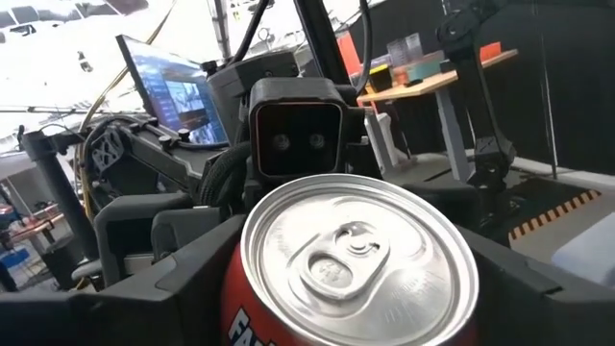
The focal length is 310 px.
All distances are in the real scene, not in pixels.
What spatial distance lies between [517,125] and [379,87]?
42.31 inches

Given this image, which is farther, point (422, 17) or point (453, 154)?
point (422, 17)

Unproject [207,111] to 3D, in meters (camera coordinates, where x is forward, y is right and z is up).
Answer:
(1.130, -0.375, 0.233)

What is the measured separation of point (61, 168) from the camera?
859 millimetres

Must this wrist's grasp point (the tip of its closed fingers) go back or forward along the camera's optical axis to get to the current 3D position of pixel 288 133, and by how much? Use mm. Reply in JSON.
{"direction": "forward", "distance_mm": 49}

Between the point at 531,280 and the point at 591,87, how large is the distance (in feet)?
8.072

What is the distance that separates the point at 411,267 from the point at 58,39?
4429mm

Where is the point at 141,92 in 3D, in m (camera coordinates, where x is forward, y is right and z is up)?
(0.707, -0.385, 0.190)

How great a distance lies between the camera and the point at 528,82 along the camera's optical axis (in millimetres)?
2115

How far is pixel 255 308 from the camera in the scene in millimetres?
66

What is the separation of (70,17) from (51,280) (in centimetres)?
276.9

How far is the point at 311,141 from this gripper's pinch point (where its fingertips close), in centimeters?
6.5

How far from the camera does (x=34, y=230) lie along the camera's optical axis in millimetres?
3493

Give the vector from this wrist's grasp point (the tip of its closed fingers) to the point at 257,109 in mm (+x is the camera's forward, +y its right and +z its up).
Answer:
(40, -36, 51)

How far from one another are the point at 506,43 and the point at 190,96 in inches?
84.63

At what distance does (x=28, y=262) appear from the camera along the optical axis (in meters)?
3.449

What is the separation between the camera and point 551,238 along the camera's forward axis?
167.5 centimetres

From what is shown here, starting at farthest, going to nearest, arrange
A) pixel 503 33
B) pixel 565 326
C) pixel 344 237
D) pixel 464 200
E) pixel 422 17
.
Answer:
pixel 422 17
pixel 503 33
pixel 464 200
pixel 344 237
pixel 565 326

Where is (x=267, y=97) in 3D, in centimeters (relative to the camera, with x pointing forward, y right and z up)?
(14.8, -2.0, 3.7)

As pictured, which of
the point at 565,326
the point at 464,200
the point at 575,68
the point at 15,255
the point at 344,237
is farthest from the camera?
the point at 15,255

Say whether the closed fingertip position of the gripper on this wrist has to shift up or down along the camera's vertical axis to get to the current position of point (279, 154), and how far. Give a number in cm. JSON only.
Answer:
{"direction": "up", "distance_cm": 3.0}

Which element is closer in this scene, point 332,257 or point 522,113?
point 332,257

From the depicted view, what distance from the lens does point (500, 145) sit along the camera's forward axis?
567 millimetres

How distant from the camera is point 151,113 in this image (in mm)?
724

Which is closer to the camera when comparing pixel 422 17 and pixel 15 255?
pixel 422 17

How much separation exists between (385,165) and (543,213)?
5.912ft

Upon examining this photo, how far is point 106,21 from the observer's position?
3.297 metres
